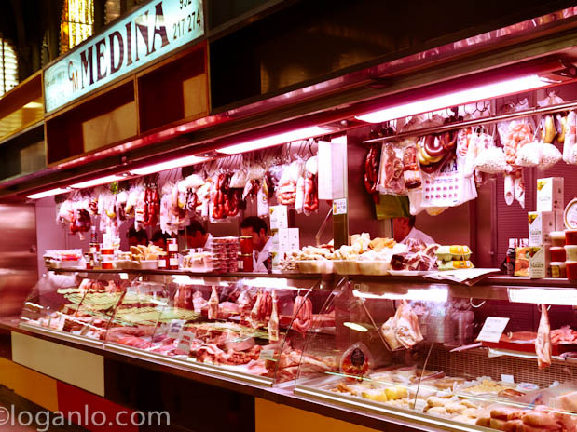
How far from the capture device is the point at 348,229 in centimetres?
374

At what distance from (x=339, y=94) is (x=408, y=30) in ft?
1.55

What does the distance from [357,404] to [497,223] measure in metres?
3.15

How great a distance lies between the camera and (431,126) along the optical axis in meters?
3.61

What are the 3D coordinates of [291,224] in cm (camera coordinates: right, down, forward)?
(3, 10, 678)

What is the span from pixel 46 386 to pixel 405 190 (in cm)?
421

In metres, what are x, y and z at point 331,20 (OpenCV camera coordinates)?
(0.25, -1.13, 3.41)

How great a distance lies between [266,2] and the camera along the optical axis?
133 inches

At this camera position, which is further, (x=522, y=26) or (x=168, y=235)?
(x=168, y=235)

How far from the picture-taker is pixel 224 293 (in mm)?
4438

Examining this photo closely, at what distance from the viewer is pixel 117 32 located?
15.9ft

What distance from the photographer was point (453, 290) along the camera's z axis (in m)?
2.86

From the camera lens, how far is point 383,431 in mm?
2648

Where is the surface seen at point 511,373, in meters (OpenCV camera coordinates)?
(1.10, 0.78, 2.92)

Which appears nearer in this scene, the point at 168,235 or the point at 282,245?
the point at 282,245

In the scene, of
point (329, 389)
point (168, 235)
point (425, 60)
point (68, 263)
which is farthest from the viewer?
point (168, 235)

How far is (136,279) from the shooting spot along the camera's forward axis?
5.18 meters

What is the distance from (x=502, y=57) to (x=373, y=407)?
165 cm

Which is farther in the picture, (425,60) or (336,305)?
(336,305)

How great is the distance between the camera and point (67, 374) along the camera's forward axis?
5416mm

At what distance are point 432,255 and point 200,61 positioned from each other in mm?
2215

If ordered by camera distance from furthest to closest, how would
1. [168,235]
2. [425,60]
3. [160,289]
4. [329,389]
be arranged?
[168,235] → [160,289] → [329,389] → [425,60]

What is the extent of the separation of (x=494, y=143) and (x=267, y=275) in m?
1.63
